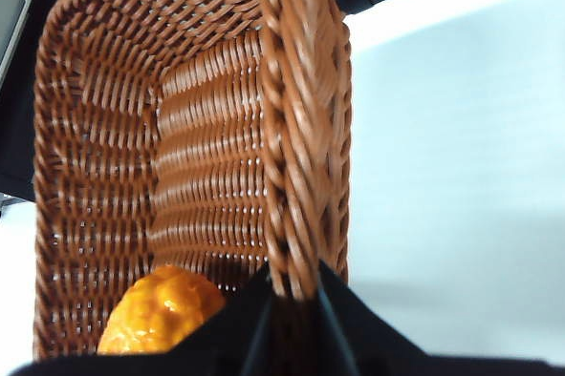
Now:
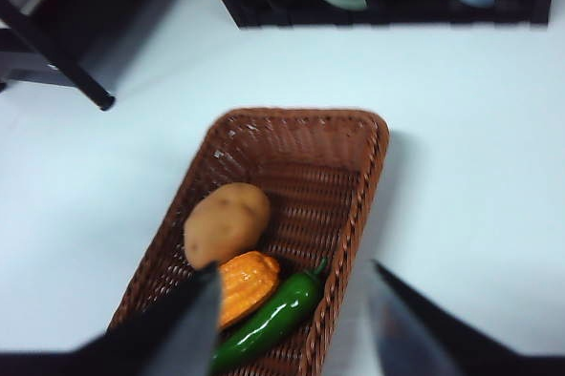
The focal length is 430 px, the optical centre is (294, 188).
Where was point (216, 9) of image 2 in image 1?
hidden
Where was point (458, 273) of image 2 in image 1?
[425, 306]
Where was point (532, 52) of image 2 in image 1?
[441, 12]
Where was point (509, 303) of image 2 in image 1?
[488, 332]
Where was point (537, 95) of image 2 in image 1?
[459, 61]
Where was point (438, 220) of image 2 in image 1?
[391, 247]
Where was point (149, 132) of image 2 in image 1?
hidden
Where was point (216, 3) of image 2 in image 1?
hidden
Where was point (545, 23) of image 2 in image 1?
out of view
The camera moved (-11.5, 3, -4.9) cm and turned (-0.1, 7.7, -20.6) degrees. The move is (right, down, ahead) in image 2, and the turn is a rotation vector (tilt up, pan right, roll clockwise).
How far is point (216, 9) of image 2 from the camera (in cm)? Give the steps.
Match in image 1: hidden, so can't triangulate
Estimated depth ≈ 68.7 cm
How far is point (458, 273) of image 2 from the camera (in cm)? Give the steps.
Match in image 1: (425, 306)
Lens distortion: small
Corrected for the turn = (425, 306) rotated by (0.1, -7.7, 20.6) degrees = (317, 330)
Disparity in x = 317 − 458 = -141 px
Pixels from centre = 317 − 294 = 23 px
Depth = (focal length × move right − pixels from centre × move ahead) / disparity = (430 × (-11.5) − 23 × (-4.9)) / (-141) = (-4945 − (-112.7)) / (-141) = -4832.3 / (-141) = 34.3 cm
